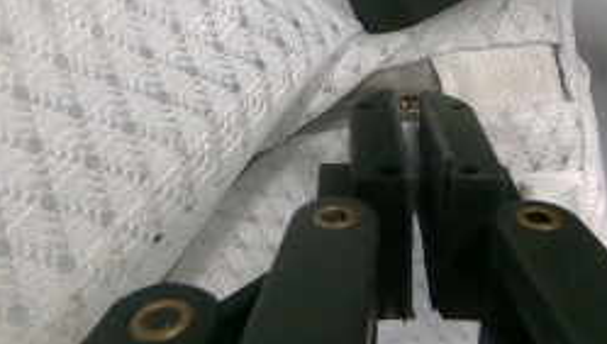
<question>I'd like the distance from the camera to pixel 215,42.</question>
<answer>13.0 cm.</answer>
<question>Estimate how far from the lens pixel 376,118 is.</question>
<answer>10.4 cm.</answer>
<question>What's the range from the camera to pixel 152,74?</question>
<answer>12.5 cm.</answer>
